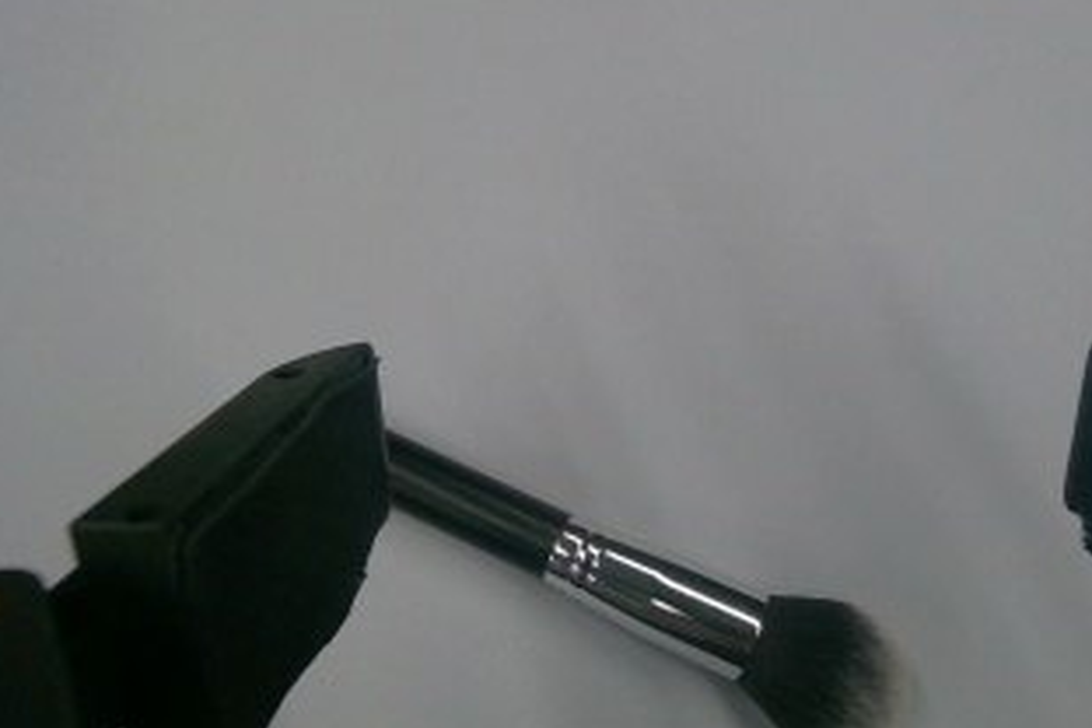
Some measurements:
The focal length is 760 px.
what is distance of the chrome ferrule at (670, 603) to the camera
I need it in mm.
Around 172 mm.
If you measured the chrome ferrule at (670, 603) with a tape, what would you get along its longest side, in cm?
It's 5.0 cm long.
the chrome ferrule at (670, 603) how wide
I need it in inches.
It's about 0.6 in across.
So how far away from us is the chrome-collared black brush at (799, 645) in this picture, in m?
Estimated at 0.168 m.
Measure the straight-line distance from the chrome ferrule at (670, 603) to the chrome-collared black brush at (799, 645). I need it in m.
About 0.030 m, straight-line.
